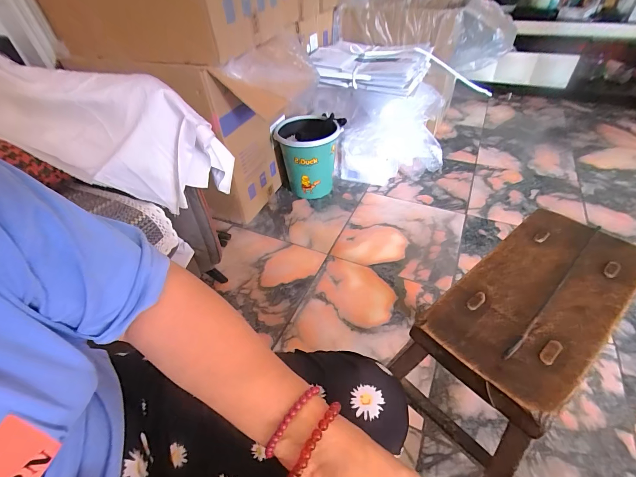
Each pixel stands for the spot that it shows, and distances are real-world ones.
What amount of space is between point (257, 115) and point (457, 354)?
0.903m

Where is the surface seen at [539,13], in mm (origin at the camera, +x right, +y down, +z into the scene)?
(1490, -1511, 2076)

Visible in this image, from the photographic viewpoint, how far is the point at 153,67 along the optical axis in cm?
96.7

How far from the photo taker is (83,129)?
691 millimetres

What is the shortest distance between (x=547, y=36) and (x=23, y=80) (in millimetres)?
2473

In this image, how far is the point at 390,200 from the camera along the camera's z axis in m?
1.416

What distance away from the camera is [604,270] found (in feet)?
1.288

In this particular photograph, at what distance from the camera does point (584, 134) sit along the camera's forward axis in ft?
6.052

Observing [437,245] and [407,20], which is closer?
[437,245]

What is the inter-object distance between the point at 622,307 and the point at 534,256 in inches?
3.97

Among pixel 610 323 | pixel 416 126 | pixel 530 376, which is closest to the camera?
pixel 530 376

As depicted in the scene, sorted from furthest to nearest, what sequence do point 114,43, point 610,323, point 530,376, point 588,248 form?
point 114,43
point 588,248
point 610,323
point 530,376

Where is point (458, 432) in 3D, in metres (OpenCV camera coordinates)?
(0.206, 0.283, 0.451)

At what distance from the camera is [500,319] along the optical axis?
0.347 metres

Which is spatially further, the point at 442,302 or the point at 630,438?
the point at 630,438

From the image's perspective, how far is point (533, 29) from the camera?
179.9 centimetres

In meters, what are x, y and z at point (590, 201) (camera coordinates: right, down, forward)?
(1.236, -0.169, 1.399)

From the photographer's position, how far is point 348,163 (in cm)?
147.6

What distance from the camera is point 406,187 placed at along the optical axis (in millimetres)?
1478

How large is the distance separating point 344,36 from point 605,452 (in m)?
2.145

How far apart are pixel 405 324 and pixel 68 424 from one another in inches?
32.01

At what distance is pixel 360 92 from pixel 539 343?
1377 millimetres

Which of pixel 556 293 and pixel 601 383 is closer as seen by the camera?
pixel 556 293
